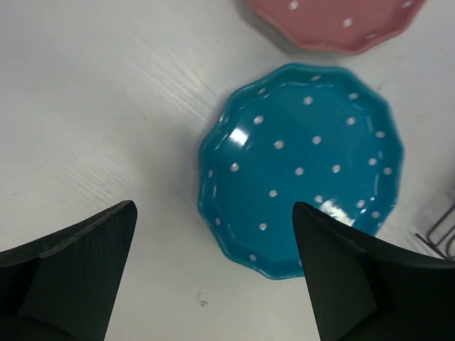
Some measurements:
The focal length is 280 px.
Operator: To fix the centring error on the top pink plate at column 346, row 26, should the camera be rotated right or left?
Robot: right
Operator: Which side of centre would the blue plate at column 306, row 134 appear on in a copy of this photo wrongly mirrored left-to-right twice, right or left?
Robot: right
